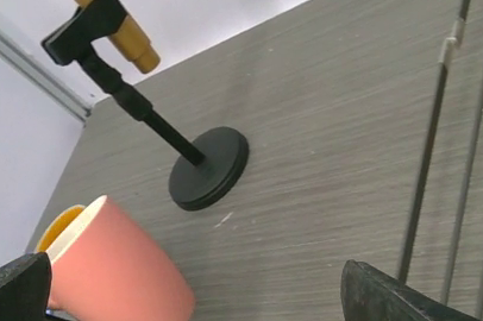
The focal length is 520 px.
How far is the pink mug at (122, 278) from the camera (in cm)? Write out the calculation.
Actual size ~ 7.4 cm
Opposite edges: (76, 316), (160, 249)
Size in the image = sqrt((160 - 76)**2 + (316 - 249)**2) = 107 px
Distance = focal length * actual size / size in the image = 520 * 7.4 / 107 = 36.0 cm
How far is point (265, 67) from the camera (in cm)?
64.1
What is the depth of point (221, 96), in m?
0.674
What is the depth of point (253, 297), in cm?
45.1
